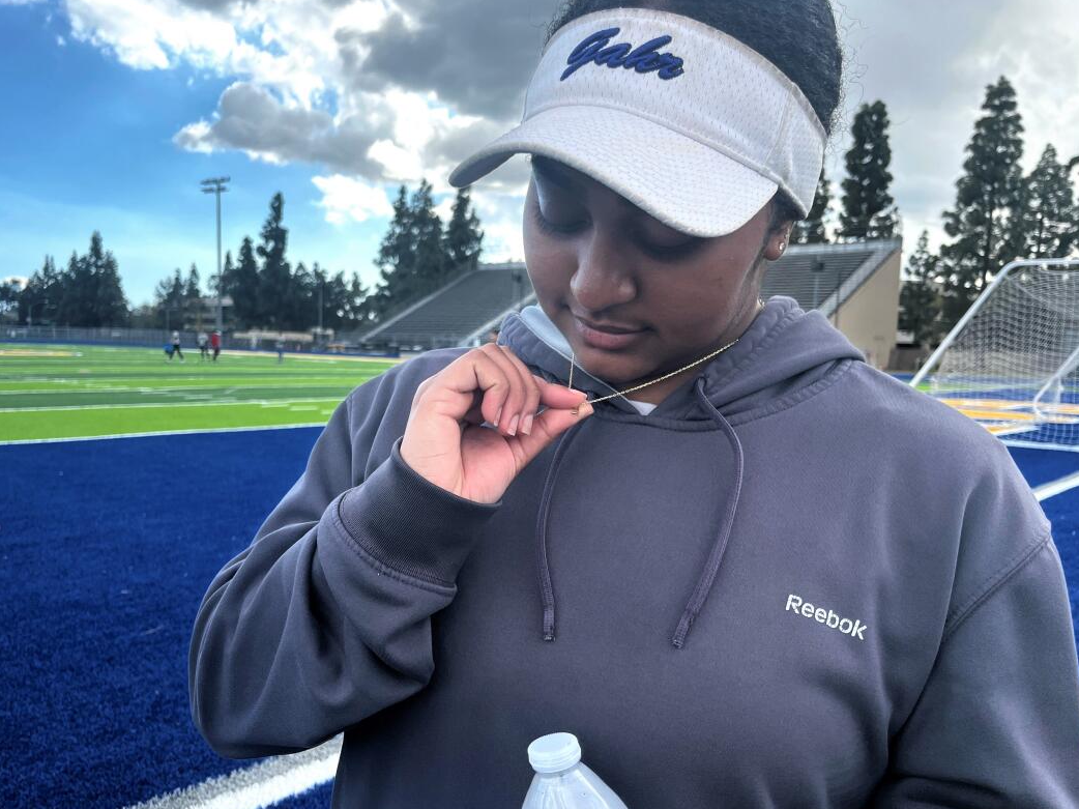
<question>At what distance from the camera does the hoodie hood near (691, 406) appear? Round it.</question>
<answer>The z-distance from the camera to the hoodie hood near (691, 406) is 81 cm.</answer>
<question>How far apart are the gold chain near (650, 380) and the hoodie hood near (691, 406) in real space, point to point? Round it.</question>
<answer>distance from the gold chain near (650, 380) to the hoodie hood near (691, 406) is roughly 3 cm</answer>
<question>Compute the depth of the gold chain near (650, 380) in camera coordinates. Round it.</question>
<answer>The picture puts the gold chain near (650, 380) at a depth of 82 cm.</answer>
